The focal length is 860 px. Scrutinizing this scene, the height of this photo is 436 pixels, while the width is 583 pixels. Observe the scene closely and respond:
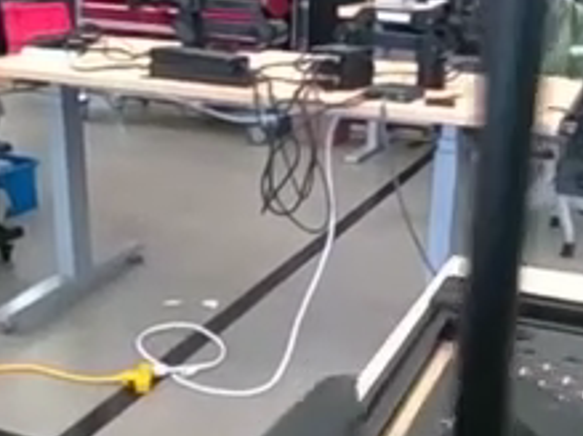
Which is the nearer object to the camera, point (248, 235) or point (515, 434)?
point (515, 434)

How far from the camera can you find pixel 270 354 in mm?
2435

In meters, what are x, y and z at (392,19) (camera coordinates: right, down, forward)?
(0.260, -0.498, 2.196)

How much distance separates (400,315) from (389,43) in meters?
0.890

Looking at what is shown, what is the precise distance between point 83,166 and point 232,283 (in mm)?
613

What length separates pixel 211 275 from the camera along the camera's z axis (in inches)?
117.36

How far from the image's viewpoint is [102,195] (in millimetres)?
3781

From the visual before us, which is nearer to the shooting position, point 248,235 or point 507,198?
point 507,198

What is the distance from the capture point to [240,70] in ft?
6.859

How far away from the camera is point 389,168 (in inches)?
162.08

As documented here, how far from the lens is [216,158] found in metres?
4.386

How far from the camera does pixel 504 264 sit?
0.230ft

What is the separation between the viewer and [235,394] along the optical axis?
2.219 metres

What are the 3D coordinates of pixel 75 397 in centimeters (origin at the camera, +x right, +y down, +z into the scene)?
(-54.4, 45.8, 221.0)

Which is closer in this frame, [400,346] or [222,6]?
[400,346]

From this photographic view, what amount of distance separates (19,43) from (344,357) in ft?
4.072

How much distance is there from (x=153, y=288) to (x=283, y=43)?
3.158 feet

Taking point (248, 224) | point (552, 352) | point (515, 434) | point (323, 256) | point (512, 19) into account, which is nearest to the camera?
point (512, 19)

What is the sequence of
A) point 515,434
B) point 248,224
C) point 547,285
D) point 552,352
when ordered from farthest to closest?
point 248,224, point 547,285, point 552,352, point 515,434

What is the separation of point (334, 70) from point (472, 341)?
6.642 feet

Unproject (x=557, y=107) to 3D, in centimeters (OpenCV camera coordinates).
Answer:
(61.1, -25.2, 195.1)

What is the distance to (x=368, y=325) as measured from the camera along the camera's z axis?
8.624 ft

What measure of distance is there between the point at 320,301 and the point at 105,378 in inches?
30.96
